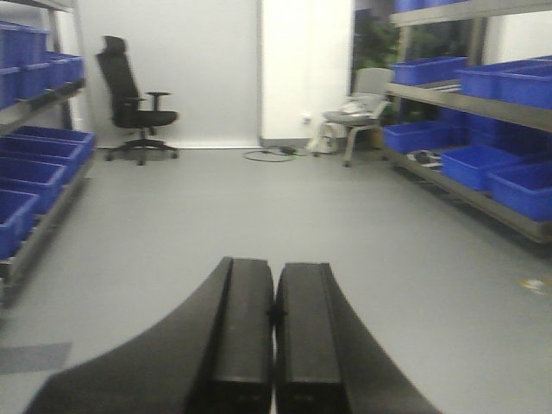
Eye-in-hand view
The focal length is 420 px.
The surface at (305, 109) appears at a camera distance of 4.03 m.
The camera is separated from the surface at (297, 178) by 3.34 m.
Along the camera's viewing axis, the surface at (476, 128) is 2.87 m out.
